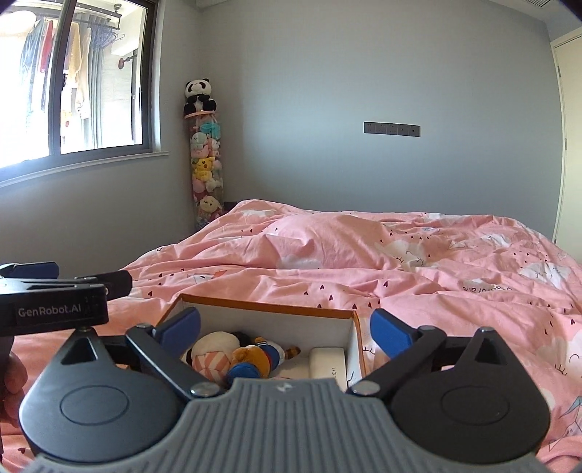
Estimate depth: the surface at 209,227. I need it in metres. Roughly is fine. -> 1.06 metres
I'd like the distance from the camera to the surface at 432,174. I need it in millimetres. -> 1809 millimetres
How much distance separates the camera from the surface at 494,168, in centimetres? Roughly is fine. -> 162 centimetres
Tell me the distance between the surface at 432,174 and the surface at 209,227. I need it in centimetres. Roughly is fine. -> 166 centimetres
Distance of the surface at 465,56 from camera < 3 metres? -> Yep
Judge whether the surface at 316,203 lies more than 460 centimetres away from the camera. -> Nope
